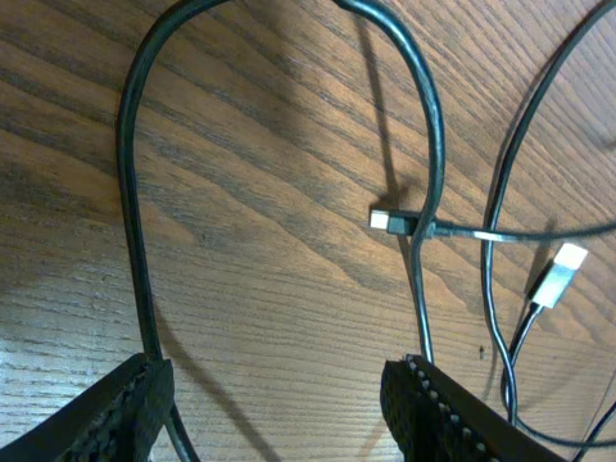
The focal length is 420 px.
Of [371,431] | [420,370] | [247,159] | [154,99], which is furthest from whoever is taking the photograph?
[371,431]

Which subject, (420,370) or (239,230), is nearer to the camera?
(420,370)

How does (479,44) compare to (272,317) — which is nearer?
(272,317)

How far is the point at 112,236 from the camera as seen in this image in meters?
0.120

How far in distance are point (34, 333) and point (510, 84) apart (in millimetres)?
226

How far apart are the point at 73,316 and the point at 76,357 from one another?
0.044ft

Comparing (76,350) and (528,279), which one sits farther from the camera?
(528,279)

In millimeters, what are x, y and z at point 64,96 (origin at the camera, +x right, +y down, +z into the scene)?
(-64, -36, 106)

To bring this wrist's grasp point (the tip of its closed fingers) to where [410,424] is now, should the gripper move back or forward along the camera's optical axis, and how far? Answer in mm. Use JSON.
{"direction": "back", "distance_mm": 26}

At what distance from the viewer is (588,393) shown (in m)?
0.362

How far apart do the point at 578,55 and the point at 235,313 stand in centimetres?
23.3

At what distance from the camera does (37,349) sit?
11.5 cm

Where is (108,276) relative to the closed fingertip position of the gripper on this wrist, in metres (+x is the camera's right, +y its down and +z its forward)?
(-0.053, -0.020, 0.027)

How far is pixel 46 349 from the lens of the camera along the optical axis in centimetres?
11.7

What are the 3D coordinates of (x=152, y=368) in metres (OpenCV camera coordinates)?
(-0.032, 0.028, 0.082)

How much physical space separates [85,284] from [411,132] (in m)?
0.138

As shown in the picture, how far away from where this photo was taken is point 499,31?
0.647 ft

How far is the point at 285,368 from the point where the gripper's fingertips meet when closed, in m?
0.079

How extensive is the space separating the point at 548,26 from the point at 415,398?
22.1cm

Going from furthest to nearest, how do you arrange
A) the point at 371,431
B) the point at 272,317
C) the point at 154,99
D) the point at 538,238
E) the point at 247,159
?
the point at 538,238
the point at 371,431
the point at 272,317
the point at 247,159
the point at 154,99

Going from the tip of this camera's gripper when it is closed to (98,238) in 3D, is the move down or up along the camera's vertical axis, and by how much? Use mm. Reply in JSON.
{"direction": "up", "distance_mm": 32}

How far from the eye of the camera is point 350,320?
0.185 metres

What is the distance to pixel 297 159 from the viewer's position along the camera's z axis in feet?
0.494

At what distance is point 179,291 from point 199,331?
0.69 inches

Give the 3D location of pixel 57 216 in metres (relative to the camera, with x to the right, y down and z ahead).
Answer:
(-0.070, -0.004, 0.111)

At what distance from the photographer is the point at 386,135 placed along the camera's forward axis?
0.173 meters

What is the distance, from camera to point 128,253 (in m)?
0.124
